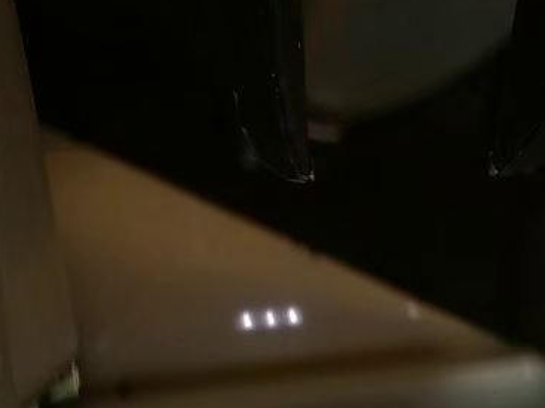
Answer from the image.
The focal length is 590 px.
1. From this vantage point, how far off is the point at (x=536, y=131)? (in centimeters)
8.3 centimeters
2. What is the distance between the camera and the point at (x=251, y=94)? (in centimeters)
8.2 centimeters
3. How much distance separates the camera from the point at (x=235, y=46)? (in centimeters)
7.5 centimeters
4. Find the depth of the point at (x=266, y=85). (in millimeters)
80 millimeters
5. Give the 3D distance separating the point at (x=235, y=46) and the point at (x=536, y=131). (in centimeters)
4.5 centimeters
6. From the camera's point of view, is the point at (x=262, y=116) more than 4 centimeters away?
Yes
